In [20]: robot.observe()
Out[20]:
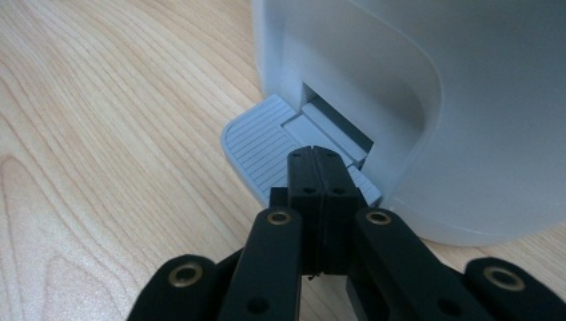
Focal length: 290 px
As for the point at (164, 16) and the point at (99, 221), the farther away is the point at (164, 16).
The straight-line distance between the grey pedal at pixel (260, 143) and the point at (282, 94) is 1.2 inches.
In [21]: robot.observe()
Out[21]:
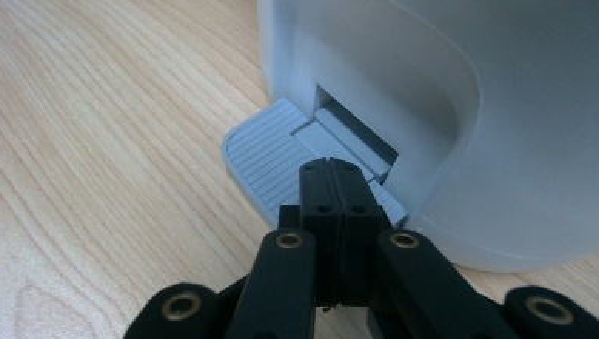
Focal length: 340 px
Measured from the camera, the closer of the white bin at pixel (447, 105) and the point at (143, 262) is the white bin at pixel (447, 105).
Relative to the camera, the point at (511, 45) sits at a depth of 2.3 inches.
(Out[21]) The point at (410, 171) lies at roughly 4.2 inches from the camera.
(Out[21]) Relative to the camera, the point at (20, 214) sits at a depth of 4.5 inches.
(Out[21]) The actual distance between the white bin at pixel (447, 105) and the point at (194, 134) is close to 4.1 inches.
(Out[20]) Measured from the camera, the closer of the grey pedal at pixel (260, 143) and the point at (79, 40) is the grey pedal at pixel (260, 143).
